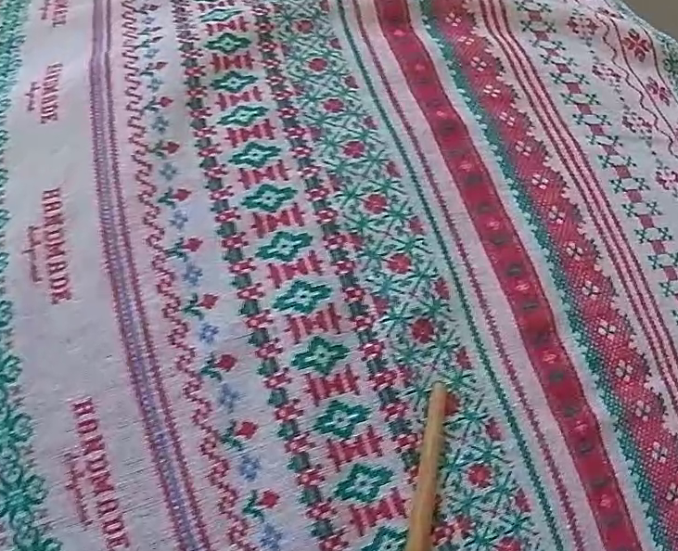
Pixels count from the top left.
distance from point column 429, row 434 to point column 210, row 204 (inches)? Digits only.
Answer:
3.8
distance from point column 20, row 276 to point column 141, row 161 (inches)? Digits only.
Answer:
2.1
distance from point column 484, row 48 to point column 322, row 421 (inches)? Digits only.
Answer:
6.7
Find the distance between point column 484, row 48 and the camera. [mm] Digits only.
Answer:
225
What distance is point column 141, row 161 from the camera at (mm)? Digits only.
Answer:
178
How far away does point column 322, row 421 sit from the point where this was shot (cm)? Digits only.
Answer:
14.8
